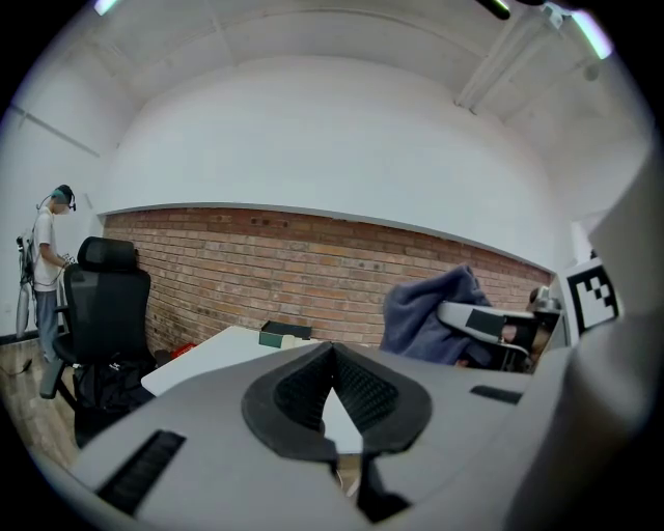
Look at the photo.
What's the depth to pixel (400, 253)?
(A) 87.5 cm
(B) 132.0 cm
A
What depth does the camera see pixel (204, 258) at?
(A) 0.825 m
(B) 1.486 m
A
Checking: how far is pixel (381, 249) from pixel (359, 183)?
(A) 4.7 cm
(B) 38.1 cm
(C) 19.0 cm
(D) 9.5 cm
B
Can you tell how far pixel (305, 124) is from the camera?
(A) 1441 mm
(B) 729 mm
B
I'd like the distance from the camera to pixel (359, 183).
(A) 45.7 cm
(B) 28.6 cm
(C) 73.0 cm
C
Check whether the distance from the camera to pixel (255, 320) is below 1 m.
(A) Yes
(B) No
A
